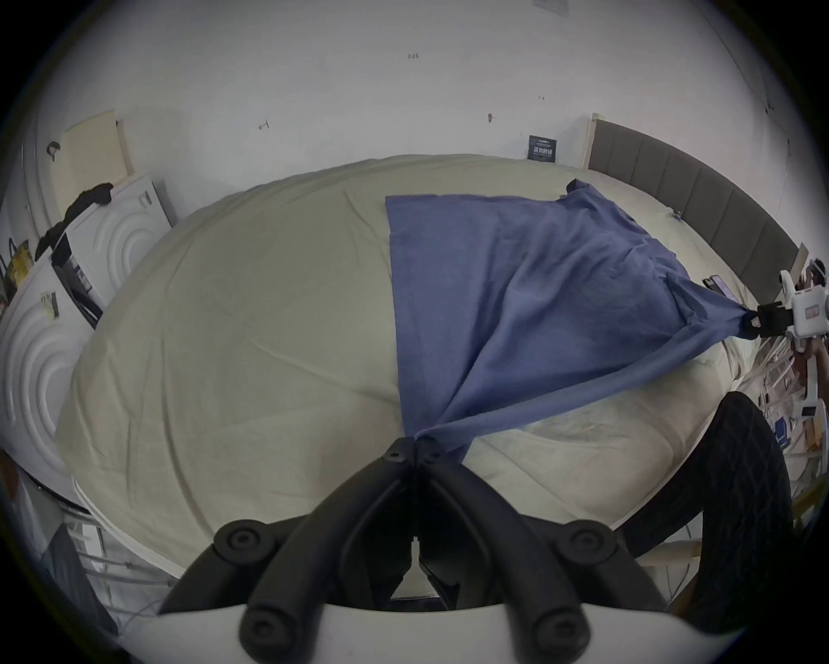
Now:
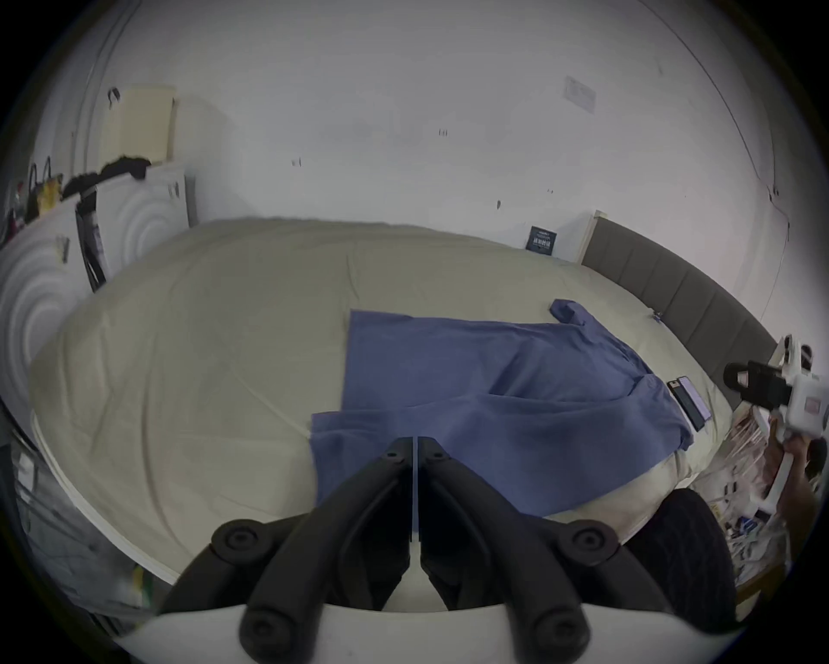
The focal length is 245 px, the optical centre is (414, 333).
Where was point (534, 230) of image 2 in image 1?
[532, 139]
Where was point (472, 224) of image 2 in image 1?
[465, 142]
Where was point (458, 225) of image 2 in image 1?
[451, 145]
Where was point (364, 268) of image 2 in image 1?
[367, 200]
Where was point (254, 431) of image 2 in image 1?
[291, 399]
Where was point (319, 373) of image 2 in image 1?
[351, 312]
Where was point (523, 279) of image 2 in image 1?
[537, 184]
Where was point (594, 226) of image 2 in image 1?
[594, 129]
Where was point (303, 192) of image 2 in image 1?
[279, 152]
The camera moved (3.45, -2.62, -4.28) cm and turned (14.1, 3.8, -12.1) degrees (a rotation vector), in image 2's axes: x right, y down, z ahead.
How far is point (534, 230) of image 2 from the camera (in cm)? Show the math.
Match in image 1: (532, 139)
Lens distortion: too large to triangulate
Depth by eye ≈ 114.9 cm
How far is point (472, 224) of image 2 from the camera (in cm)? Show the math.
Match in image 1: (465, 142)
Lens distortion: too large to triangulate
Depth by eye ≈ 112.1 cm
